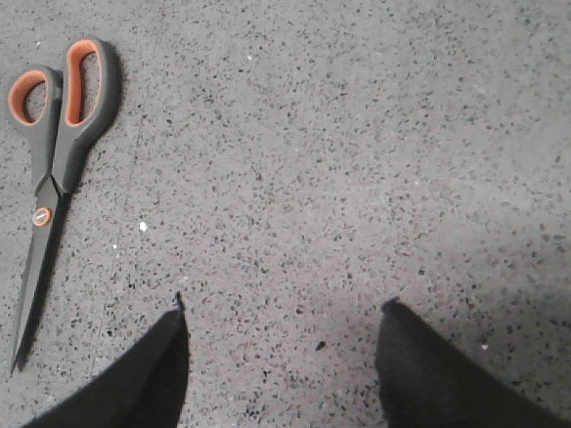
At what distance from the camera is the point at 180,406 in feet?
0.34

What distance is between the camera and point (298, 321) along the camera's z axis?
0.21 metres

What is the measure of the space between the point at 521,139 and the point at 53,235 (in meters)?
0.25

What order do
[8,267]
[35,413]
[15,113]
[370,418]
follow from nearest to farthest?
[370,418], [35,413], [8,267], [15,113]

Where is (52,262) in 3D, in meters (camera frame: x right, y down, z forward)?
(-0.128, 0.027, 0.266)

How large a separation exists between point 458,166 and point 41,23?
0.30 meters

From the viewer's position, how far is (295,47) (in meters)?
0.27

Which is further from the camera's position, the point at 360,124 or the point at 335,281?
the point at 360,124

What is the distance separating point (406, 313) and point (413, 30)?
189 millimetres

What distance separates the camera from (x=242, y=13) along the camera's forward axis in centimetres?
29.1

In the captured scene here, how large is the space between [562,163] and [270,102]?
0.14 m

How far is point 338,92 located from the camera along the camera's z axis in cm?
25.0

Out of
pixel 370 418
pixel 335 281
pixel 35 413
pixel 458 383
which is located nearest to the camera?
pixel 458 383

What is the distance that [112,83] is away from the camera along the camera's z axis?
290 millimetres

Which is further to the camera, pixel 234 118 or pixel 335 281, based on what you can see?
pixel 234 118

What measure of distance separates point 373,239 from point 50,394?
0.571 ft

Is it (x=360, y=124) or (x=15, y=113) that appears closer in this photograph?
(x=360, y=124)

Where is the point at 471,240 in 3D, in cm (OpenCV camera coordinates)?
(7.9, 1.1, 20.4)

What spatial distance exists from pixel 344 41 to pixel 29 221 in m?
0.21

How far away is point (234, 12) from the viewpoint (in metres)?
0.29

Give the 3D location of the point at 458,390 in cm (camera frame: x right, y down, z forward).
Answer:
(2.7, 2.8, 7.6)

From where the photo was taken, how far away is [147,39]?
30.7 cm

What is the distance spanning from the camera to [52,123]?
11.38 inches
